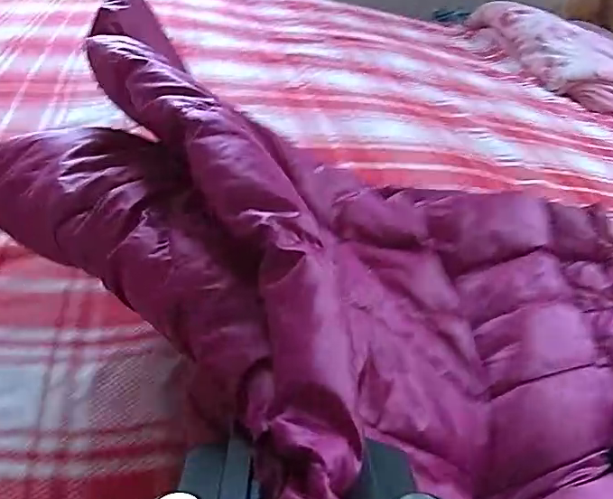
1. closer to camera: the spot at (144,331) or the spot at (62,387)?
A) the spot at (144,331)
B) the spot at (62,387)
B) the spot at (62,387)
2. What's the camera's distance to the jacket at (375,283)?
A) 7.1 in
B) 10.8 in
B) 10.8 in
3. How far does the spot at (374,24) lie from the point of view of this shot?
A) 150.3 in
B) 85.2 in
C) 48.3 in
D) 265.1 in
C) 48.3 in
